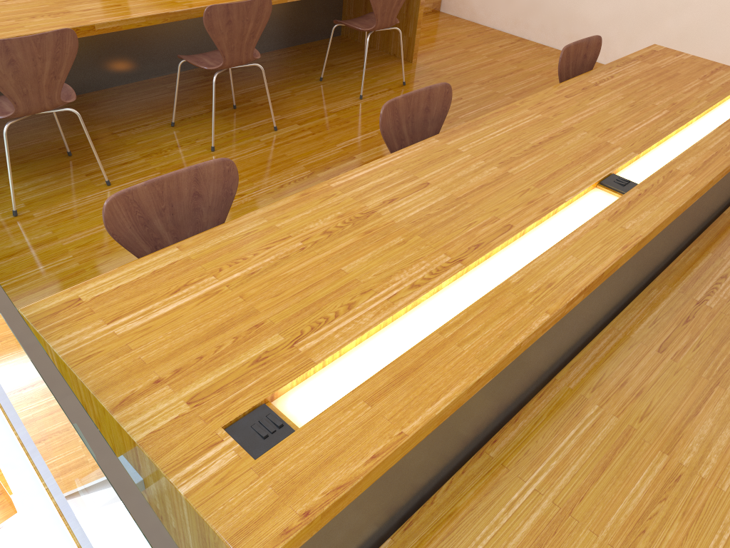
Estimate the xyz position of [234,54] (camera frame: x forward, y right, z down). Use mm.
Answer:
(3047, -627, -1056)

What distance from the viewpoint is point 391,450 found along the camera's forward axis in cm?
109

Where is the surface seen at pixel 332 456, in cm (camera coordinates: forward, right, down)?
(107, -5, 31)

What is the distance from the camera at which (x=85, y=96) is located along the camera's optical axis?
3.59 m

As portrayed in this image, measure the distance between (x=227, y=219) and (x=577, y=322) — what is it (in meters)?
1.59

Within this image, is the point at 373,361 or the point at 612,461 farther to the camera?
the point at 612,461

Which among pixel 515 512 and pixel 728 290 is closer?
pixel 515 512

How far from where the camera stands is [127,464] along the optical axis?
3.75 ft

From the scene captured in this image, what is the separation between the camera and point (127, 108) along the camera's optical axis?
3512 millimetres

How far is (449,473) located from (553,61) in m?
4.14

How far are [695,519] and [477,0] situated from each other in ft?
16.2

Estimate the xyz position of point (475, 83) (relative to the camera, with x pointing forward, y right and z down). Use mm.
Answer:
(4276, 745, -1285)

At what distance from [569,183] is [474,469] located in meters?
0.95

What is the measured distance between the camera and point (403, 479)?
1.23 meters

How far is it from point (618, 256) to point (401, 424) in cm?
83

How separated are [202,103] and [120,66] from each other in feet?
1.78

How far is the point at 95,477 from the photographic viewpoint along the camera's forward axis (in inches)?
35.1

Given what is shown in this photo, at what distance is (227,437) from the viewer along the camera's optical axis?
1082mm

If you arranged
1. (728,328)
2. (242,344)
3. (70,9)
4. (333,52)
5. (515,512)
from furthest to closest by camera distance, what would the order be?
(333,52) > (70,9) > (728,328) > (515,512) > (242,344)

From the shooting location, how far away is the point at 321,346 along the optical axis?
50.3 inches

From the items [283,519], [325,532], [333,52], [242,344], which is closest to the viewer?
[283,519]

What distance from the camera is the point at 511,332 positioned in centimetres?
136

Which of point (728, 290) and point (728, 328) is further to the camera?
point (728, 290)
